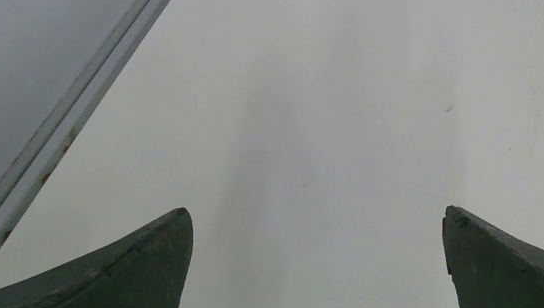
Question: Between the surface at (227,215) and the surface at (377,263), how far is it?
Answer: about 9.5 cm

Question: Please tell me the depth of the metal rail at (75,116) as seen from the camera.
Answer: about 34.2 cm

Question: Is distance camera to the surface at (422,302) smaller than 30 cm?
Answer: yes

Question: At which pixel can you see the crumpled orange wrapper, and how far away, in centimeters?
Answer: not in this picture

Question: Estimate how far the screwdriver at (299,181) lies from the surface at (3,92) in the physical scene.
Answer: not in view

